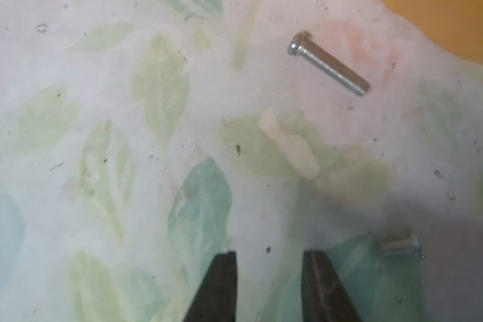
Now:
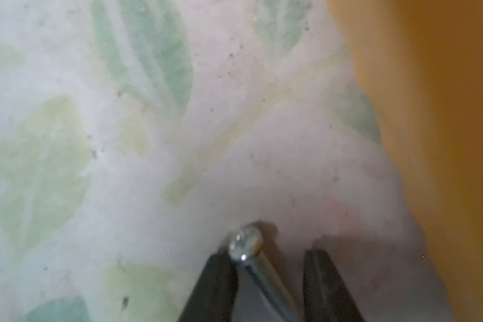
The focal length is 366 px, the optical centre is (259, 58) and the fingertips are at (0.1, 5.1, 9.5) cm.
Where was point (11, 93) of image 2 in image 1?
[132, 46]
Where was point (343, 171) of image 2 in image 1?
[328, 1]
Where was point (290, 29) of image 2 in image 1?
out of view
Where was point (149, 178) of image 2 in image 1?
[220, 59]
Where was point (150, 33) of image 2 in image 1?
out of view
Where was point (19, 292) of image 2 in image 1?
[173, 171]
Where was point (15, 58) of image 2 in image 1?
[129, 27]
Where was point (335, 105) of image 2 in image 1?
out of view
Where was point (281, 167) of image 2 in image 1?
[290, 17]
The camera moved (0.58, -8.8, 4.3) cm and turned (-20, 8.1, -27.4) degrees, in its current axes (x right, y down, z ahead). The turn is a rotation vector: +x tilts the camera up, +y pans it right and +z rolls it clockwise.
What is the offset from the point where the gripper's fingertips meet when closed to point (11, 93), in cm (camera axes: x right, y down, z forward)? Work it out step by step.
In image 1: (132, 46)
Lens distortion: small
Without the rotation = (132, 46) rotated by (20, -8.1, 27.4) degrees = (111, -173)
Disparity in y = -173 − 93 = -266 px
Pixels from centre = -173 − 58 = -231 px
Depth = (focal length × move down − pixels from centre × move ahead) ÷ disparity = (366 × (-8.8) − (-231) × 4.3) ÷ (-266) = (-3220.8 − (-993.3)) ÷ (-266) = -2227.5 ÷ (-266) = 8.4 cm
Right of the camera = (x − centre x) × depth ÷ focal length = (11 − 259) × 8.4 ÷ 366 = -5.7 cm
Down from the camera = (y − centre y) × depth ÷ focal length = (93 − 58) × 8.4 ÷ 366 = 0.8 cm
Offset = (right, down, depth) − fingertips = (-5.7, 0.8, 8.4) − (0.1, 5.1, 9.5) = (-5.8, -4.3, -1.1) cm
Would closing now pinch that exact spot? no
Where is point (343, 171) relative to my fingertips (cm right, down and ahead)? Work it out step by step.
In image 1: (328, 1)
Lens distortion: small
Without the rotation = (328, 1) rotated by (20, -8.1, 27.4) degrees = (333, -104)
Disparity in y = -104 − 171 = -275 px
Pixels from centre = -104 − 58 = -162 px
Depth = (focal length × move down − pixels from centre × move ahead) ÷ disparity = (366 × (-8.8) − (-162) × 4.3) ÷ (-275) = (-3220.8 − (-696.6)) ÷ (-275) = -2524.2 ÷ (-275) = 9.2 cm
Right of the camera ≈ 2.1 cm
Down from the camera ≈ 2.6 cm
Offset = (right, down, depth) − fingertips = (2.1, 2.6, 9.2) − (0.1, 5.1, 9.5) = (2.0, -2.5, -0.3) cm
Would closing now pinch that exact spot? no
